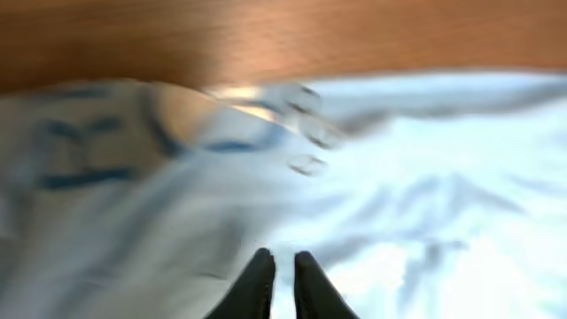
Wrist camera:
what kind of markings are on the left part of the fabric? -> blurry dark blue streaks
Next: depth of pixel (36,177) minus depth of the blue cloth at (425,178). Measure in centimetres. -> -6.0 cm
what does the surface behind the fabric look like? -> It's a plain brown surface, blurry but possibly wood.
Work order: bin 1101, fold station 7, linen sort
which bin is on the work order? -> The work order lists bin 1101.
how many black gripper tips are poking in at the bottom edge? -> There are two black tips.
